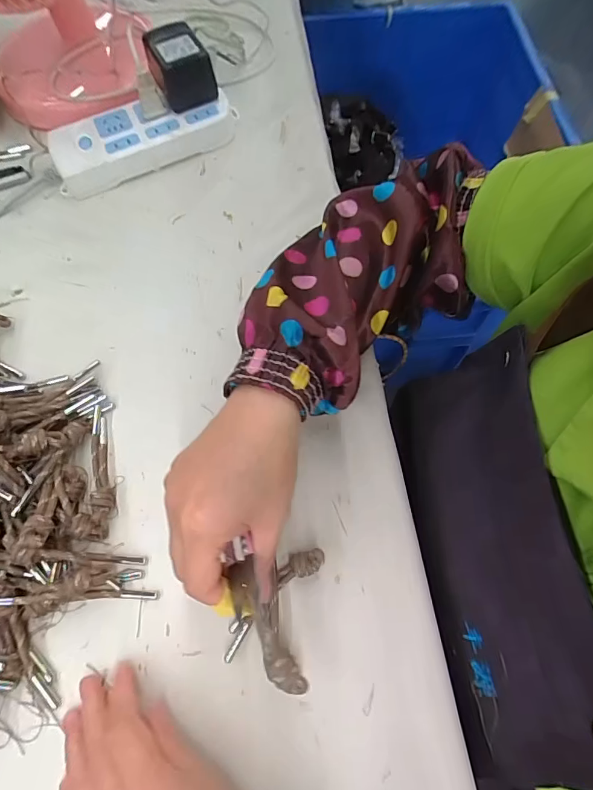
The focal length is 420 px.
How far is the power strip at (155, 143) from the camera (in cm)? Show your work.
Endpoints: (55, 169), (231, 107)
Real size: about 19.4 cm
Size in pixels = sqrt((231 - 55)^2 + (169 - 107)^2) = 187 px
Distance from the camera = focal length * real size / size in pixels = 420 * 19.4 / 187 = 43.6 cm
